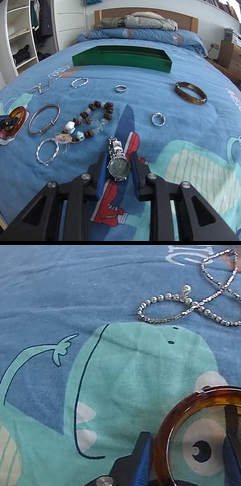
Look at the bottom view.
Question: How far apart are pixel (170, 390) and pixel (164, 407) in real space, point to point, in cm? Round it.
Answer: 1 cm

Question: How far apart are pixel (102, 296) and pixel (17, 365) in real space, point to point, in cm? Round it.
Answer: 9 cm

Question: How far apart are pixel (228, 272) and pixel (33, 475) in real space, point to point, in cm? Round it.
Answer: 23 cm

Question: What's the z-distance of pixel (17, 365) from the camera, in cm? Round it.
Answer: 17 cm

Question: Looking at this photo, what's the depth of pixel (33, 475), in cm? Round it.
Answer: 12 cm

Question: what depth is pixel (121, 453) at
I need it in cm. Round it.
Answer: 12 cm

